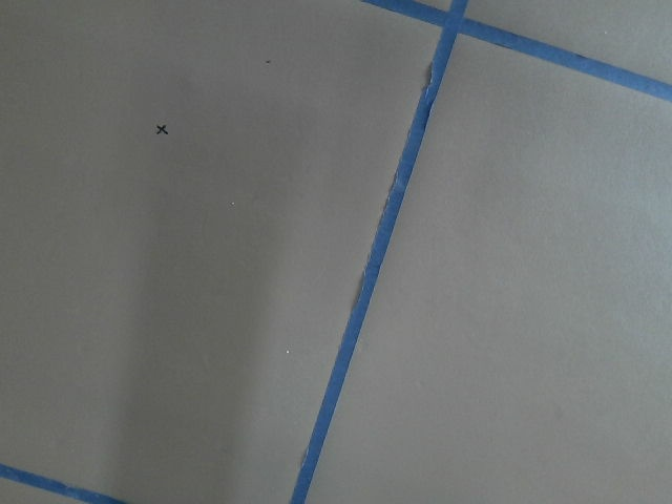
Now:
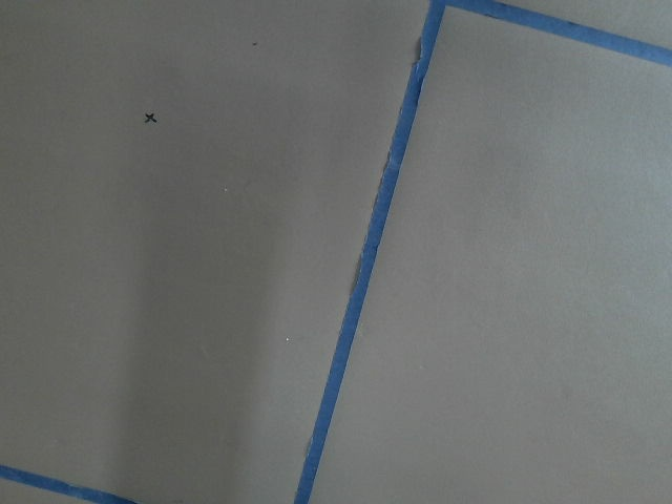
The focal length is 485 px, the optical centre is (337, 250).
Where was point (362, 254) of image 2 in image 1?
[365, 272]
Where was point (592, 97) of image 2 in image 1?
[596, 128]
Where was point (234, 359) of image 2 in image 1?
[235, 369]
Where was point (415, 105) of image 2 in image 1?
[423, 129]
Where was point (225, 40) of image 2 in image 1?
[239, 56]
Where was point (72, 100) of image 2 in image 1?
[86, 108]
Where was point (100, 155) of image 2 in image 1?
[110, 164]
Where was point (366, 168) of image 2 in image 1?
[373, 188]
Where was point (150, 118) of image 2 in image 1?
[162, 129]
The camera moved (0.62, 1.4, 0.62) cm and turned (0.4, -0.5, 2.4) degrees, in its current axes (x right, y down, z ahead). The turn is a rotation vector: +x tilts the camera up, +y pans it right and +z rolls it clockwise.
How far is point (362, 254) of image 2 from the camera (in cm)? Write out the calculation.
Same point in image 1: (365, 272)
Lens distortion: small
Without the rotation = (365, 272) rotated by (-0.4, 0.5, -2.4) degrees = (370, 274)
Parallax in y = 274 - 254 = 20 px
Pixels from centre = 274 - 250 = 24 px
Depth = (focal length * move down - pixels from centre * move ahead) / parallax = (485 * 1.4 - 24 * 0.62) / 20 = (679 - 14.88) / 20 = 664.12 / 20 = 33.2 cm
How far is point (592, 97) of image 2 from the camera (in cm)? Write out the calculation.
Same point in image 1: (596, 128)
Lens distortion: small
Without the rotation = (596, 128) rotated by (-0.4, 0.5, -2.4) degrees = (596, 120)
Parallax in y = 120 - 97 = 23 px
Pixels from centre = 120 - 250 = -130 px
Depth = (focal length * move down - pixels from centre * move ahead) / parallax = (485 * 1.4 - (-130) * 0.62) / 23 = (679 - (-80.6)) / 23 = 759.6 / 23 = 33.0 cm
